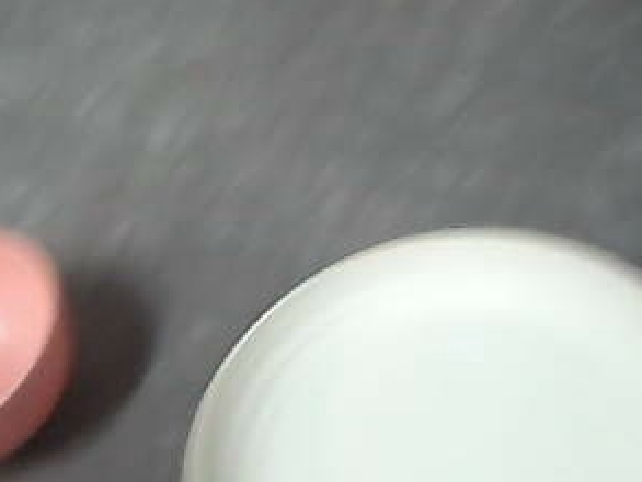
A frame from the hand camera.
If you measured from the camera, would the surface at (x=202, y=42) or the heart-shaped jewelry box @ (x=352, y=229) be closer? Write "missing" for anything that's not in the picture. missing
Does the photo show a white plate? Yes.
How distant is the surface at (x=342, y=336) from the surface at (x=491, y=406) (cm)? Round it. My estimate is 7 cm.
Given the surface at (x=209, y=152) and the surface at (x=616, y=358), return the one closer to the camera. Closer: the surface at (x=616, y=358)
